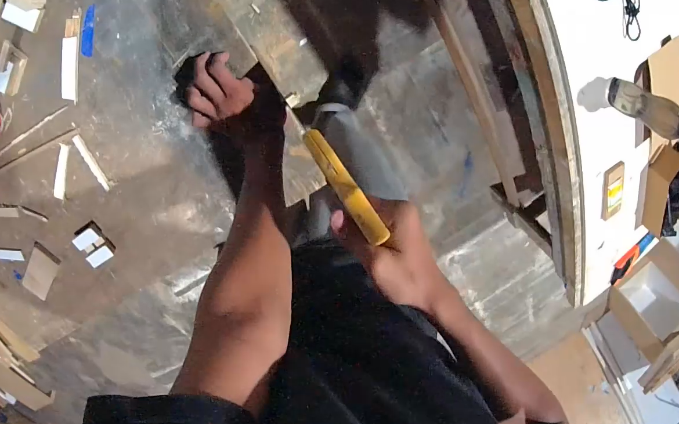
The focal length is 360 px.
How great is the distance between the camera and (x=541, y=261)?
6.117 ft

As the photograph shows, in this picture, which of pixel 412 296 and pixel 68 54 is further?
pixel 68 54

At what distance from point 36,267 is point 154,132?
0.39 meters

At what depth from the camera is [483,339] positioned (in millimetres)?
308

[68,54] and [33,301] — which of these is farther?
[33,301]

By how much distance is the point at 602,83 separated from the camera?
1.896ft

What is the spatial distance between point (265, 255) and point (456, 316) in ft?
0.60

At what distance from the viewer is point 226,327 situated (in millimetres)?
253

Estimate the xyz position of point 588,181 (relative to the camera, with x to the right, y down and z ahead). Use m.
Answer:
(0.607, -0.066, 0.718)

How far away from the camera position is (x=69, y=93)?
15.36 inches

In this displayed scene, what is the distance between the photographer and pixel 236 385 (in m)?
0.22

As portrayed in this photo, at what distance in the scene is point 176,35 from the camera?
1.311ft

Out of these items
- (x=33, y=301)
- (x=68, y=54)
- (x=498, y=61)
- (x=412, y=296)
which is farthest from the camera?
(x=498, y=61)

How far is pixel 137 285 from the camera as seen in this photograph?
0.60 meters

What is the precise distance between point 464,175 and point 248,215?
127.6 centimetres

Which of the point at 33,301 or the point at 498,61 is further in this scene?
the point at 498,61

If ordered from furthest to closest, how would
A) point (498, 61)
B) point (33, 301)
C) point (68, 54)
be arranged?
point (498, 61) > point (33, 301) > point (68, 54)

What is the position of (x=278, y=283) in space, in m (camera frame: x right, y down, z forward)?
(-0.054, 0.065, 0.319)

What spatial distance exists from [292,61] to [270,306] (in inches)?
39.61

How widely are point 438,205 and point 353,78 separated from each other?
0.67 meters

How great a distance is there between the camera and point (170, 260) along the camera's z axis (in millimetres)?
585

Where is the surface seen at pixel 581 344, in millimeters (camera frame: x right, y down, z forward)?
(1956, 1091, 2271)

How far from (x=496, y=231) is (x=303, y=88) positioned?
1.15m
